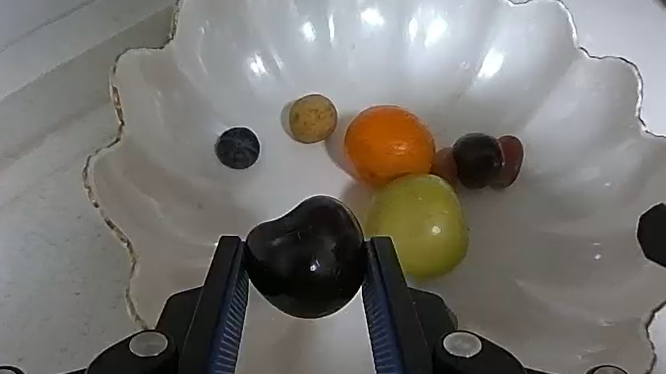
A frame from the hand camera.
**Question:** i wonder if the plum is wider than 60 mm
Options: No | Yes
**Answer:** No

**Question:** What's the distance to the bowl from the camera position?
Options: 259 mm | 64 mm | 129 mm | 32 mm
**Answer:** 259 mm

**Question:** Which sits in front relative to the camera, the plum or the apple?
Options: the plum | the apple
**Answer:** the plum

